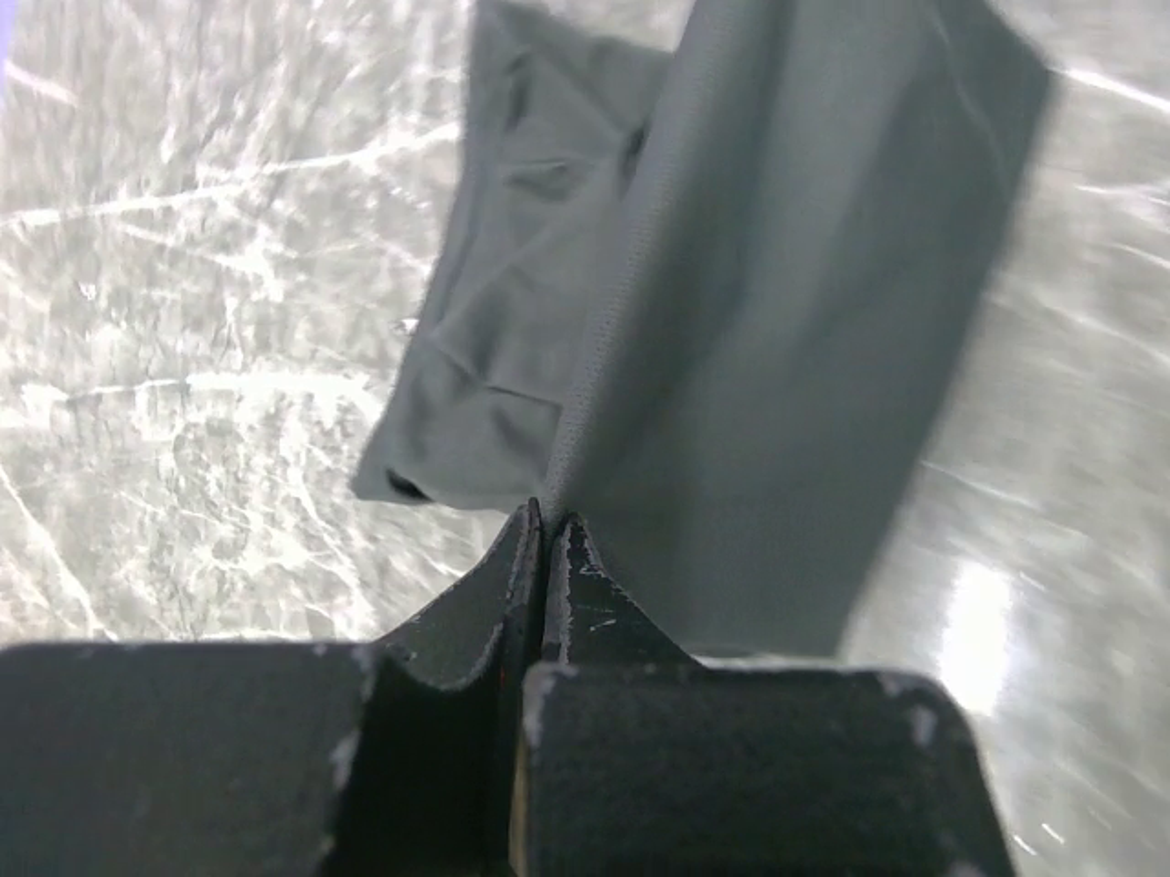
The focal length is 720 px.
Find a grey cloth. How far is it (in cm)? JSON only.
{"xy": [721, 251], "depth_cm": 22.3}
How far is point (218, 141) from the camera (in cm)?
36.8
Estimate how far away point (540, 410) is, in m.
0.307
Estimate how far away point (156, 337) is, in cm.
36.9
